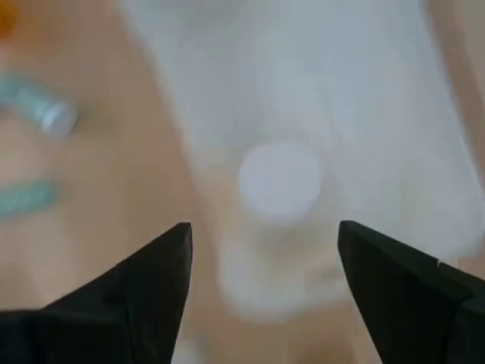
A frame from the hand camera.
the white cap at (281, 171) depth value - 0.253m
the white cap at (281, 171) aperture needed - 0.061m
